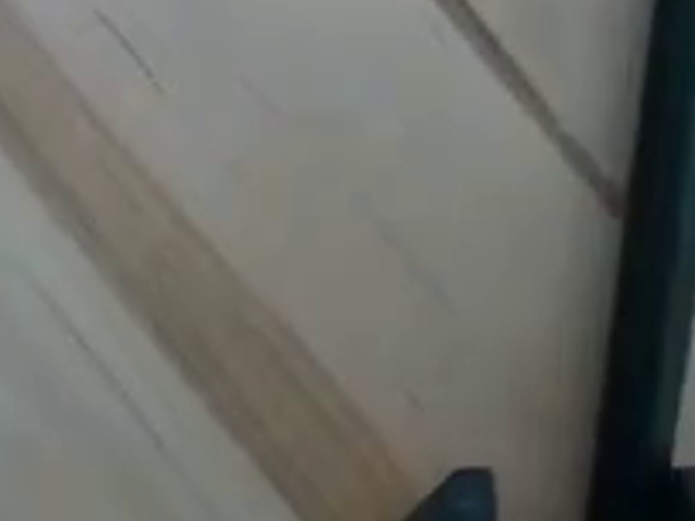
| distance camera to the point at (186, 430) | 10 centimetres |
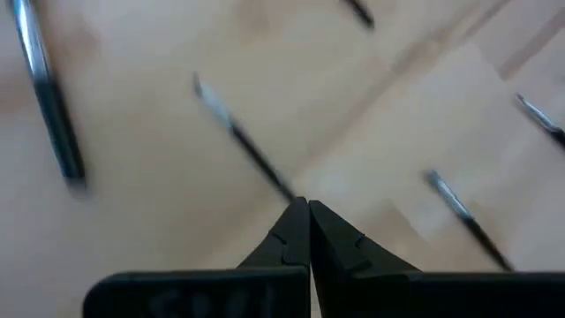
| distance camera to the point at (85, 283) | 18 centimetres |
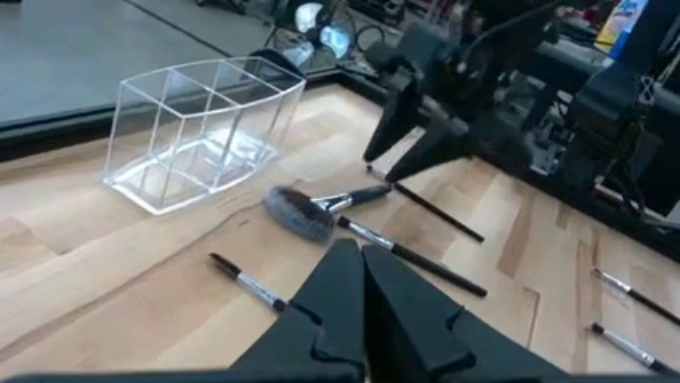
| distance camera to the point at (384, 180) | 41 centimetres |
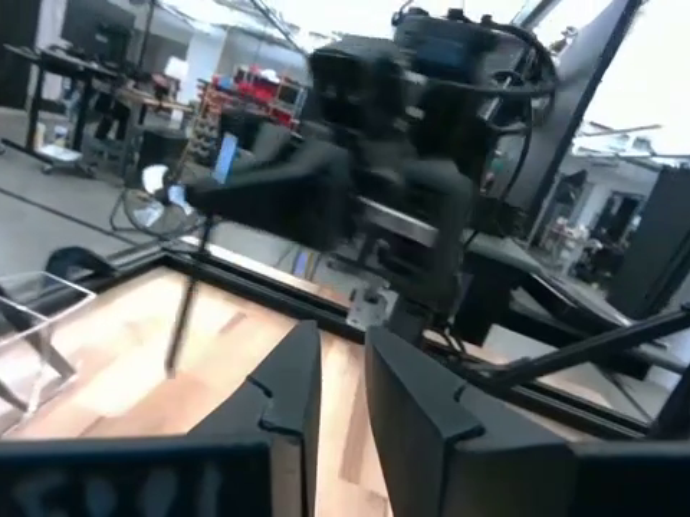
| distance camera to the point at (161, 23) | 450 centimetres |
